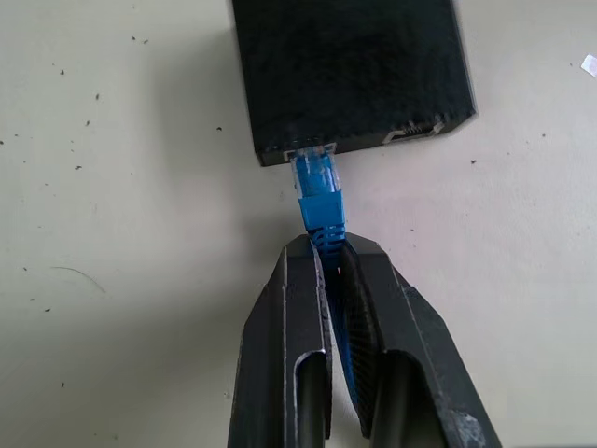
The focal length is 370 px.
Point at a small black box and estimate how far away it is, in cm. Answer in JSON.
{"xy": [349, 74], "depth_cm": 8.5}
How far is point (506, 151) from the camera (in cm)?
10.2
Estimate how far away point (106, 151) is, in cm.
10.6
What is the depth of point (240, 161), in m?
0.103
